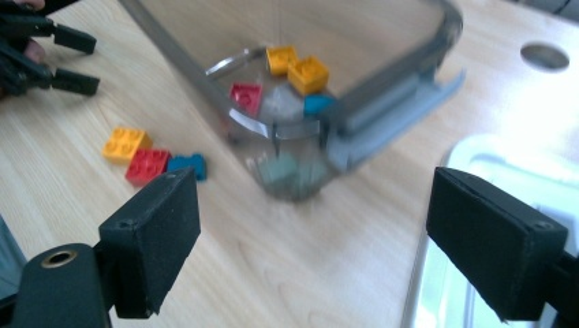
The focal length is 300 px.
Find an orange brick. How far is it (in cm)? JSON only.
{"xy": [126, 144], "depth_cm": 26.9}
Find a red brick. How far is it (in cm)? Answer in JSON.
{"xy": [148, 166], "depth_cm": 25.7}
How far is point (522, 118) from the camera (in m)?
0.297
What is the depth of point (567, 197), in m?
0.246
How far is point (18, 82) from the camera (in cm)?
27.3
